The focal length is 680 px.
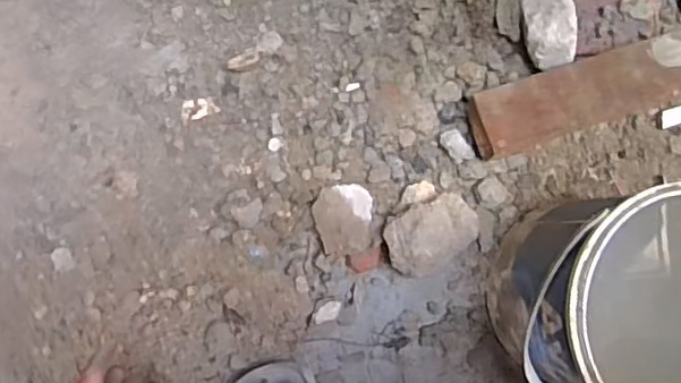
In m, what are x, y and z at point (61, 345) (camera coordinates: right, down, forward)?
(-0.245, 0.135, 0.614)

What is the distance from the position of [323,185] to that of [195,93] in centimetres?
14.6

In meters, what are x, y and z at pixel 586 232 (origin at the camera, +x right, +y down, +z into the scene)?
(0.176, 0.029, 0.476)

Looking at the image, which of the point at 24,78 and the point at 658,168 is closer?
the point at 24,78

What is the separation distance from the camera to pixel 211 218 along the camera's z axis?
2.037ft

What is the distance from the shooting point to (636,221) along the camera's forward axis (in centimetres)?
56.8

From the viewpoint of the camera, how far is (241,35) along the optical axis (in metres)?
0.63

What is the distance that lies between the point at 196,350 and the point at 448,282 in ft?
0.78

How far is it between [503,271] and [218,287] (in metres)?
0.26

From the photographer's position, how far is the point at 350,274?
0.64 m

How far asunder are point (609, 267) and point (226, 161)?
0.36m

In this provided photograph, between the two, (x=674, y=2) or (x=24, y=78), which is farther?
(x=674, y=2)

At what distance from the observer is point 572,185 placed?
0.66 m

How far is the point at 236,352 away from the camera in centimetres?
61.6

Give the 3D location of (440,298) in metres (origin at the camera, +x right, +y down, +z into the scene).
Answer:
(0.095, 0.101, 0.640)

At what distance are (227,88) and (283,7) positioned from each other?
92 millimetres

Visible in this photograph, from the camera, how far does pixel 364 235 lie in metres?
0.61

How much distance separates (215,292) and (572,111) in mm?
357

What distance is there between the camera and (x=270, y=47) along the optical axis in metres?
0.63

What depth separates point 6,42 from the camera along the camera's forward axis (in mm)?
586
